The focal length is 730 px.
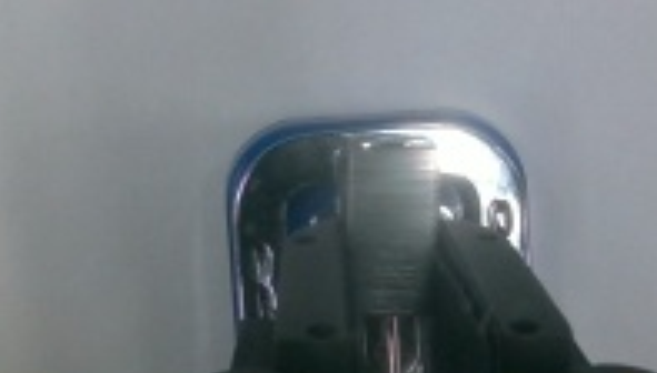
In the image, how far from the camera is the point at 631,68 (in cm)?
14.3

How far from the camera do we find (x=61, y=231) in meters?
0.15

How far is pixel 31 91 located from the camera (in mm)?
146

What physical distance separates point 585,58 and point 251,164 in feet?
0.22

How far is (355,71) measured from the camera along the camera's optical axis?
5.70 inches

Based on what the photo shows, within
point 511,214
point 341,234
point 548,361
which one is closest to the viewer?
point 548,361

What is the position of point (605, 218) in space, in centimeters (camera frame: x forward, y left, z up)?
(14.3, -5.5, -0.6)

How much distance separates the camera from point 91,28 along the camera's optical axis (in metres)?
0.15

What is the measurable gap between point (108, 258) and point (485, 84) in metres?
0.08

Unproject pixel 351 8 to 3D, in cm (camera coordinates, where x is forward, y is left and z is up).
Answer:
(14.5, -0.5, 3.5)

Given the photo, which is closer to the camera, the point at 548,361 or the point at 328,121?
the point at 548,361

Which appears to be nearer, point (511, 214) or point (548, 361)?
point (548, 361)

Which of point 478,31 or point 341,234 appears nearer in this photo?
point 341,234

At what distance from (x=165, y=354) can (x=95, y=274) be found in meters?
0.02

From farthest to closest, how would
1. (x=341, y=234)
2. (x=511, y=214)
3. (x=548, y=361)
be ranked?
1. (x=511, y=214)
2. (x=341, y=234)
3. (x=548, y=361)

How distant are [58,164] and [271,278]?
5.2 cm

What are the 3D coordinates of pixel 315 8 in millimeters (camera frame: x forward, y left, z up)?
(145, 3, 35)

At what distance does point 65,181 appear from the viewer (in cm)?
14.6

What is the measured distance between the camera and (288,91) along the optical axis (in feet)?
0.48

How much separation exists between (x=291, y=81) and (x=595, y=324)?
0.08 m

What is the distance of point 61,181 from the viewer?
0.15m

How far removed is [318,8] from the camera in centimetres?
14.5
